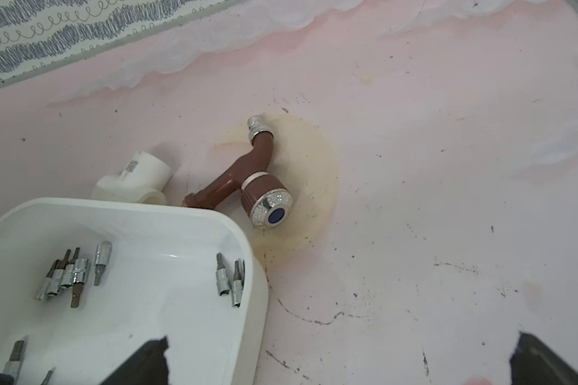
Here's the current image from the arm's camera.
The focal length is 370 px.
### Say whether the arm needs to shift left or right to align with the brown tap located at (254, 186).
left

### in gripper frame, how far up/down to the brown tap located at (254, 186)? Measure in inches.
down 2.9

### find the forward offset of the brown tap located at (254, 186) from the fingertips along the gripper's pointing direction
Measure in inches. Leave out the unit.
7.6

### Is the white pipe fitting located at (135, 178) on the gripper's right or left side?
left

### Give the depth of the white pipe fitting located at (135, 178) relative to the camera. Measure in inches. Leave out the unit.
13.0

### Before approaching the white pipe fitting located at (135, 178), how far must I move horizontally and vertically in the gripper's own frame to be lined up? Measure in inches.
left 7.2 / down 3.3

